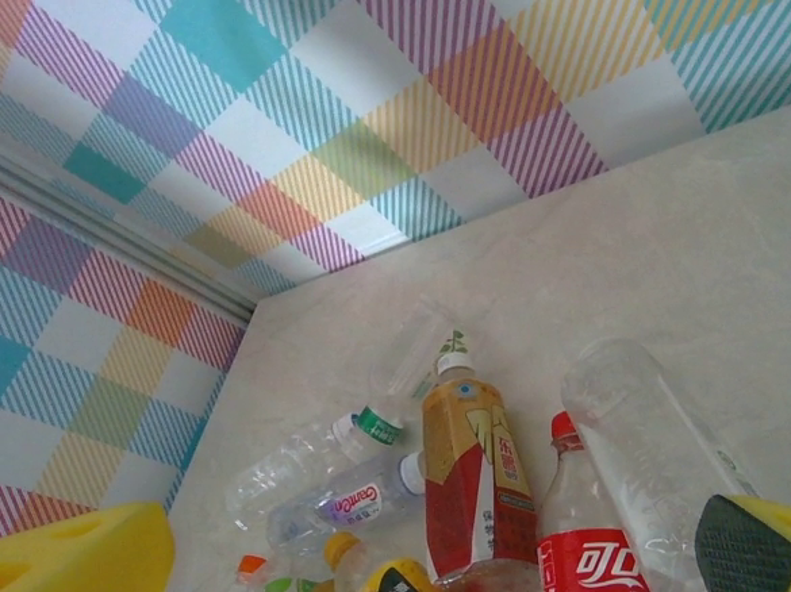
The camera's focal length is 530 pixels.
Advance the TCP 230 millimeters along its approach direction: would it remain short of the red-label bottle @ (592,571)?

no

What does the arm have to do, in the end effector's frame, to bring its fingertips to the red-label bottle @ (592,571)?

right by 0.082 meters, down by 0.157 meters and forward by 0.117 meters

